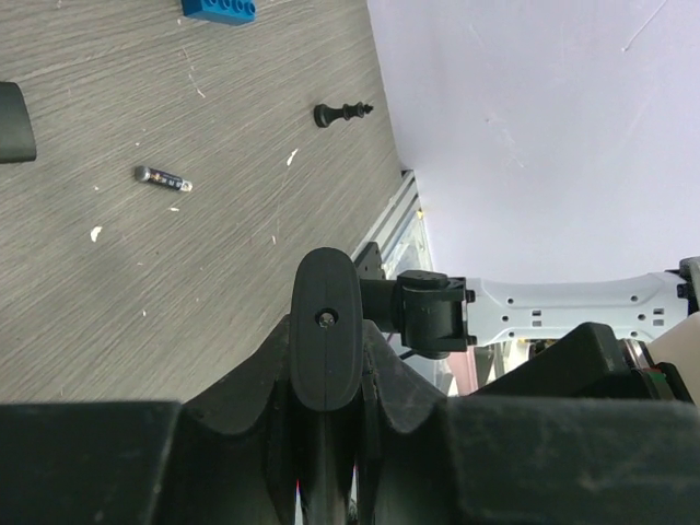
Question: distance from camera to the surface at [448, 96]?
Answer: Estimated at 27.1 in.

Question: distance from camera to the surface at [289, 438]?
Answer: Estimated at 3.5 in.

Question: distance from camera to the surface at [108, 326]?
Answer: Estimated at 11.3 in.

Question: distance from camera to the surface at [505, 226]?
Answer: Estimated at 30.4 in.

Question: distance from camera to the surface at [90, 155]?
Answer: Estimated at 10.9 in.

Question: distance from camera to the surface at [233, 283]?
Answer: Estimated at 15.5 in.

